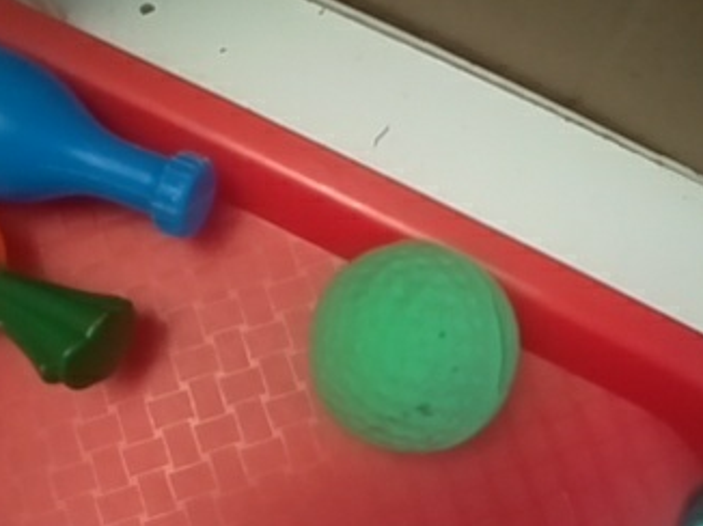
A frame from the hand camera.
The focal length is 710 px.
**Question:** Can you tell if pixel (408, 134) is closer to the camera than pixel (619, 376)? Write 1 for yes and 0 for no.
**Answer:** 0

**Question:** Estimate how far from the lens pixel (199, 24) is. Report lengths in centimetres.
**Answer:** 17.7 centimeters.

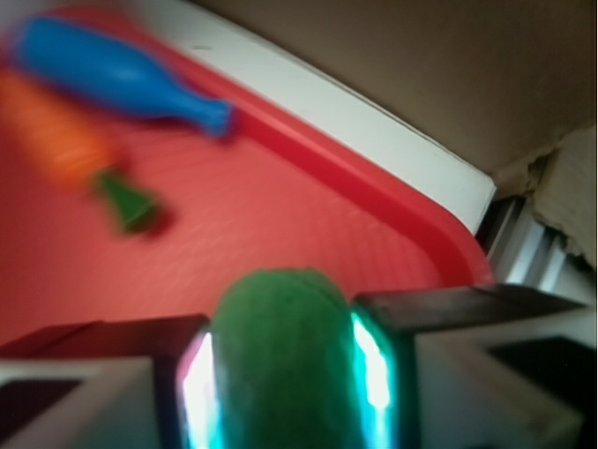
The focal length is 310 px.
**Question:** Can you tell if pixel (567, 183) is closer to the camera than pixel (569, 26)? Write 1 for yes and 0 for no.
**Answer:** 0

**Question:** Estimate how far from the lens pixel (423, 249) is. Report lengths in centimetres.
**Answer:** 15.2 centimeters.

